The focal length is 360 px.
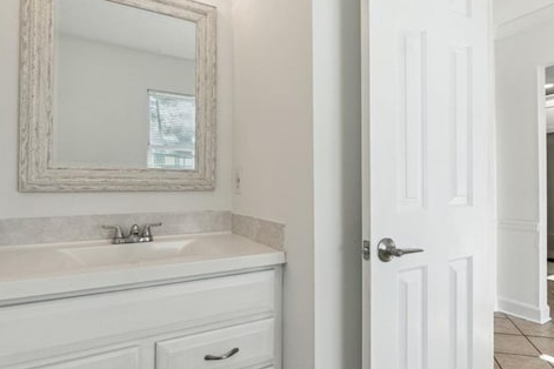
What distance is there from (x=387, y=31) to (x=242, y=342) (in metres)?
1.13

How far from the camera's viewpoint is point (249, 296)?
4.03ft

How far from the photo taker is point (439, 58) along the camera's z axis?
4.18 feet

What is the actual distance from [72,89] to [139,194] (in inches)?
19.9

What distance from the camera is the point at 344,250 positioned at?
3.92 feet

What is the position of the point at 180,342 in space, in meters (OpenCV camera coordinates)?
(-0.30, 0.50, 1.11)

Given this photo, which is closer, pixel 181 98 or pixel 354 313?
pixel 354 313

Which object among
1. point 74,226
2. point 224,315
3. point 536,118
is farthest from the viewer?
point 536,118

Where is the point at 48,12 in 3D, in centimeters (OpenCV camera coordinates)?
(-91, -69, 152)

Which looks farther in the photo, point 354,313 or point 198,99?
point 198,99

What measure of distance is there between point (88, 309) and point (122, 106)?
971mm

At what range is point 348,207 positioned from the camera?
1209 millimetres

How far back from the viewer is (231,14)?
6.20ft

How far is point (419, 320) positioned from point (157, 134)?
4.50ft

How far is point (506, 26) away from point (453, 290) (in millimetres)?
2876

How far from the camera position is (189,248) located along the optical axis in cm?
154

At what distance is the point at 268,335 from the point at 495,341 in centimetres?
220

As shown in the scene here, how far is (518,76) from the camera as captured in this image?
311 centimetres

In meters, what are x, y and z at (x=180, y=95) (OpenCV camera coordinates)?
(-0.46, -0.42, 1.76)

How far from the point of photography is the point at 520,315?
9.65 ft

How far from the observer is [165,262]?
1111 millimetres

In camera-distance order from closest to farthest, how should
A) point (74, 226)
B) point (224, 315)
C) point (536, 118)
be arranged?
point (224, 315) → point (74, 226) → point (536, 118)

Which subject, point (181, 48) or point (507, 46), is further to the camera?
point (507, 46)
